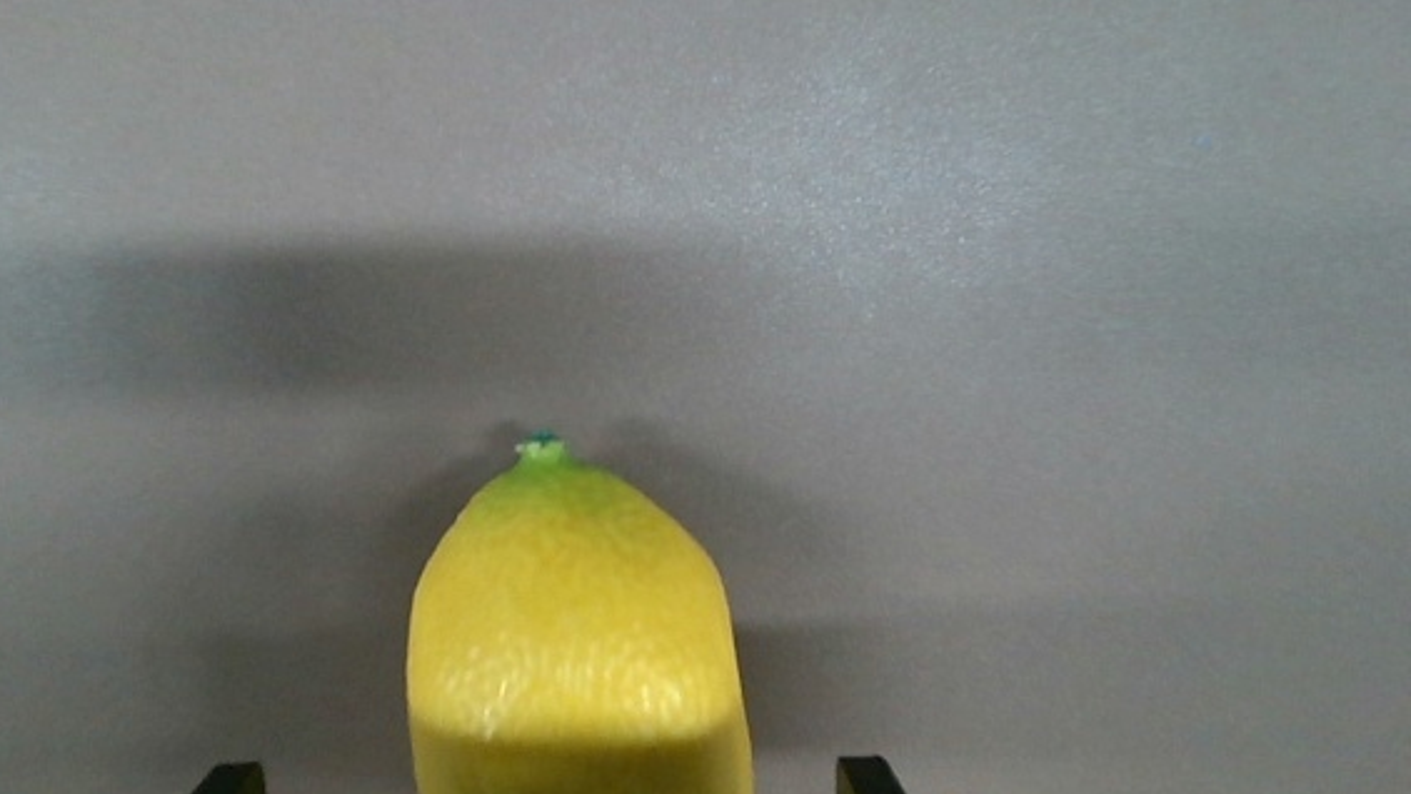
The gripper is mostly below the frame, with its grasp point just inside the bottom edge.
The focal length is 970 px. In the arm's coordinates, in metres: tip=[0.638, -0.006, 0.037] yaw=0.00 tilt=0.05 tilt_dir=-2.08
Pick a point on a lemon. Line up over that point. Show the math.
Lemon: pixel (575, 705)
Where the gripper would land: (554, 772)
Error right in the image ≈ 0.005 m
Error up in the image ≈ 0.023 m
Image right, in the arm's axes = (cos(yaw), sin(yaw)) = (cos(0.00), sin(0.00)) = (1.000, 0.000)
Image up, in the arm's axes = (-sin(yaw), cos(yaw)) = (0.000, 1.000)
Move = error right * image right + error up * image up = 0.005 * (1.000, 0.000) + 0.023 * (0.000, 1.000) = (0.005, 0.023) m
New position = tip + move = (0.638, -0.006) + (0.005, 0.023) = (0.643, 0.017) m
Distance to move = sqrt(0.005^2 + 0.023^2) = 0.024 m
Lined up before the move (within 0.02 m)? 0.024 >= 0.02, so no
